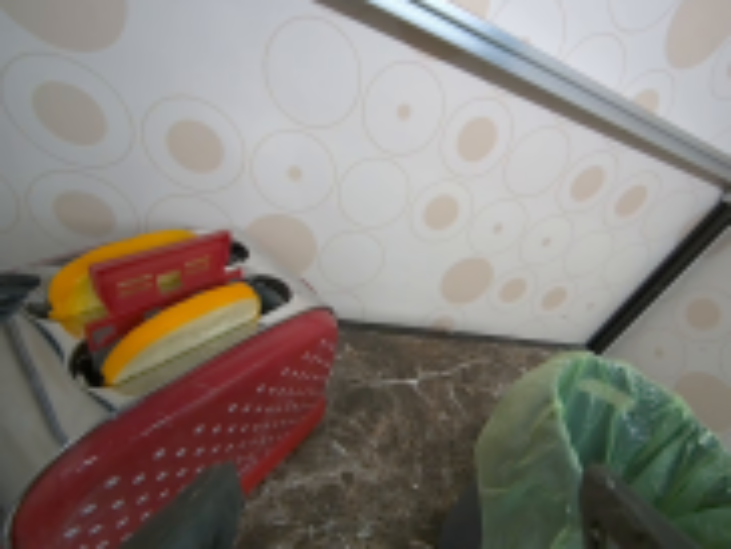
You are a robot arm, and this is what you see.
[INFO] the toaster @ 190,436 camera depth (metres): 0.230
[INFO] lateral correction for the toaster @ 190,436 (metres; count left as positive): 0.142
